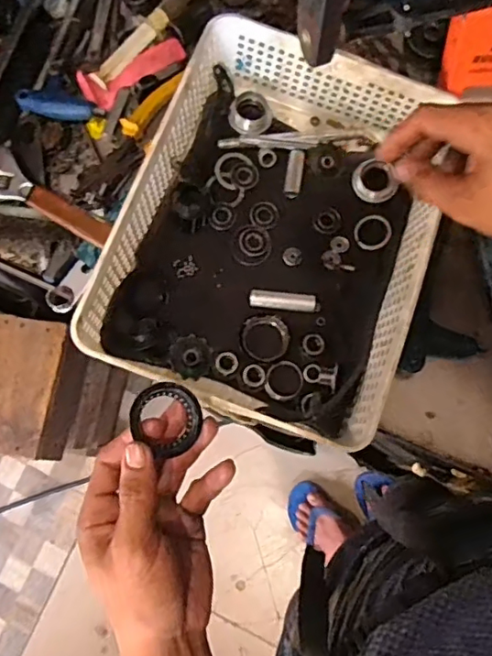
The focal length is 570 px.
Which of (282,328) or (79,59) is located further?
(79,59)

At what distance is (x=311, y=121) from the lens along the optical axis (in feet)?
1.870

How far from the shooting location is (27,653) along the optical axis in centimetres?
133.5

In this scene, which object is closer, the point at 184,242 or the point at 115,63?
the point at 184,242

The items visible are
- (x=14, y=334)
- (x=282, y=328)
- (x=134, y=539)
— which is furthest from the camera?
(x=14, y=334)

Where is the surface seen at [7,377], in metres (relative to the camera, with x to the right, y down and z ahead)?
(-0.431, 0.088, 1.027)

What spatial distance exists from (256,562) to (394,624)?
1.018 m

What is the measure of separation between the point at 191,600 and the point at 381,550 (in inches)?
7.49

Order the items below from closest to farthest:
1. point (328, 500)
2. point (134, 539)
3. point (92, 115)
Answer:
point (134, 539) < point (92, 115) < point (328, 500)

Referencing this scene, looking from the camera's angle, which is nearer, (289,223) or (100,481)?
(100,481)

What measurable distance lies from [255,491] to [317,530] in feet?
0.543

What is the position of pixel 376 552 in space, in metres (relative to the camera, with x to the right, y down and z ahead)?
(0.112, 0.193, 0.495)

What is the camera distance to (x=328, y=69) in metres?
0.516

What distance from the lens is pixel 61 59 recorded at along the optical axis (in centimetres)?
62.6

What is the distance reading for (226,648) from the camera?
4.167 ft

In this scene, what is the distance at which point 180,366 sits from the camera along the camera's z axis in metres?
0.497

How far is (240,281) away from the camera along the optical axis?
1.724ft

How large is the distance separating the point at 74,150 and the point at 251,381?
0.327 metres

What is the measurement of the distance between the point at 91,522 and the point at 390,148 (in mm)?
324

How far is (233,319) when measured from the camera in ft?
1.694

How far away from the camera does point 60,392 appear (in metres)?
1.078

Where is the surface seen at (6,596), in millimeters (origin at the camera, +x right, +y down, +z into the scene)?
(-564, 633, 1360)

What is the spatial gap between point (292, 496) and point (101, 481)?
994mm
